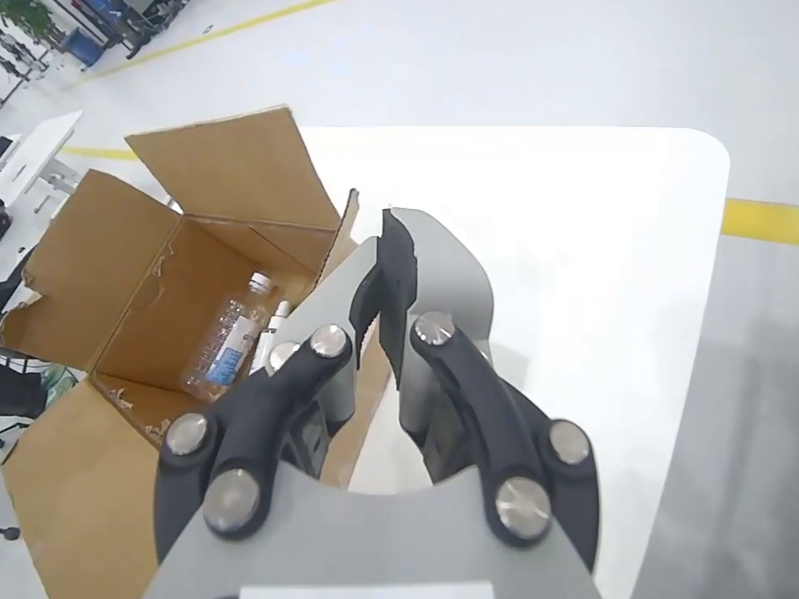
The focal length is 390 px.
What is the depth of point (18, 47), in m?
5.18
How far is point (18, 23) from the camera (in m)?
4.94
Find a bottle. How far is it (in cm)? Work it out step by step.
Pixel: (227, 347)
Edges: (199, 397), (267, 278)
Apparent span = sqrt((267 - 199)**2 + (397 - 278)**2) = 137 px
Physical span ~ 18.1 cm
Depth = focal length * physical span / apparent span = 390 * 18.1 / 137 = 51.5 cm
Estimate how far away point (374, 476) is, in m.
0.40
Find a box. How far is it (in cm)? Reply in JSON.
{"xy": [131, 279], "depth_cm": 49.3}
